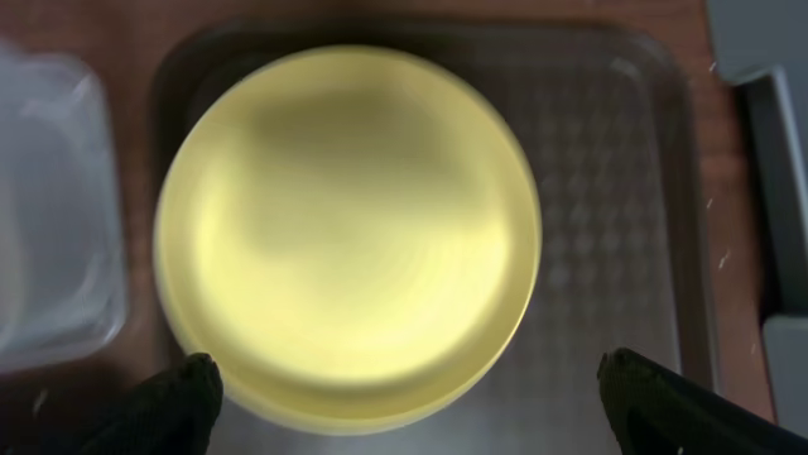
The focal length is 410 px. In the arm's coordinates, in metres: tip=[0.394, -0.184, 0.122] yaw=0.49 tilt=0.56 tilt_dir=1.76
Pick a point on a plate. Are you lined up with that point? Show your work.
Plate: at (347, 228)
Spot straight below the gripper: (362, 309)
Gap right in the picture ~ -0.009 m
Gap up in the picture ~ 0.043 m
Picture right, in the arm's axes = (cos(yaw), sin(yaw)) = (cos(0.49), sin(0.49)) = (0.882, 0.471)
Picture up, in the arm's axes = (-sin(yaw), cos(yaw)) = (-0.471, 0.882)
Move = gap right * picture right + gap up * picture up = -0.009 * (0.882, 0.471) + 0.043 * (-0.471, 0.882) = (-0.028, 0.034) m
New position = tip + move = (0.394, -0.184) + (-0.028, 0.034) = (0.366, -0.150) m
Distance to move = sqrt((-0.028)**2 + 0.034**2) = 0.044 m
Lined up (within 0.02 m)? 0.044 >= 0.02, so no
